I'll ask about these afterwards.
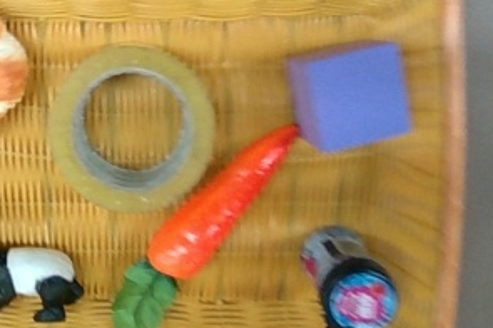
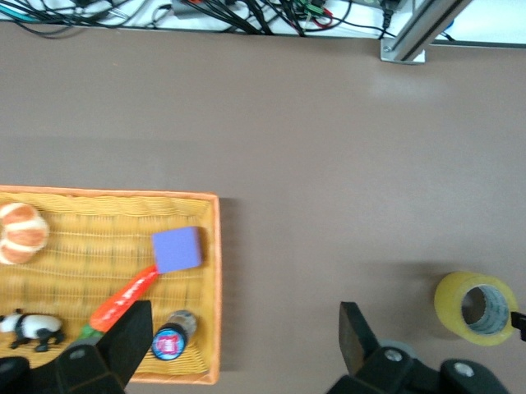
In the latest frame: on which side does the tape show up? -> right
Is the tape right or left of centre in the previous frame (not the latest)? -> left
